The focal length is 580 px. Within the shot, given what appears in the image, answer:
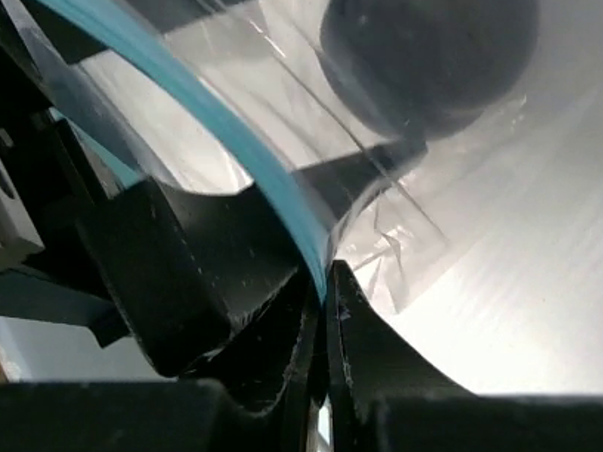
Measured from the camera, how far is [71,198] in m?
0.114

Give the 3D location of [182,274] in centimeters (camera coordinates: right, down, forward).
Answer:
(-2.0, 0.8, 10.1)

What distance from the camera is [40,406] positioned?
35 millimetres

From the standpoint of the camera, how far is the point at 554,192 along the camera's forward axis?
18.2 cm

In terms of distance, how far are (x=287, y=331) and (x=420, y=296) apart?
15.1cm

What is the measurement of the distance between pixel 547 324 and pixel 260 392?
0.156 metres

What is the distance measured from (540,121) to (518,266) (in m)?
0.052

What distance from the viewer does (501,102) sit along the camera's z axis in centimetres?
19.1

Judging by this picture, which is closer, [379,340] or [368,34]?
[379,340]

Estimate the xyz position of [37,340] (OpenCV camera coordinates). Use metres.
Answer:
(-0.323, 0.140, 0.738)

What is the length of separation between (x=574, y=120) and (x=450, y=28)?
0.056m

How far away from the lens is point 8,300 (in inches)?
3.62

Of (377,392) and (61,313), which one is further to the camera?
(61,313)

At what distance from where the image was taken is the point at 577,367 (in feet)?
0.633

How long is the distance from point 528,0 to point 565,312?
0.103 metres

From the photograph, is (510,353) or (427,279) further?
(427,279)

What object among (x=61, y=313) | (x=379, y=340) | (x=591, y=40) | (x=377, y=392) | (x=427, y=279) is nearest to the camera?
(x=377, y=392)

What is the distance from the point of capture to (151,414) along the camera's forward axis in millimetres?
34

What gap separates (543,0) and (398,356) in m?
0.134

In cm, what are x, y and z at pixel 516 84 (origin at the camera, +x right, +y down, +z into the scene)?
(7.1, -4.6, 18.4)

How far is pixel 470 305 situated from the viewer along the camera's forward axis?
22.1 centimetres

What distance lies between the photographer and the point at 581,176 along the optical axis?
174 millimetres

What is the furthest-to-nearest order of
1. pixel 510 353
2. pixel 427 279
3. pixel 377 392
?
pixel 427 279 → pixel 510 353 → pixel 377 392
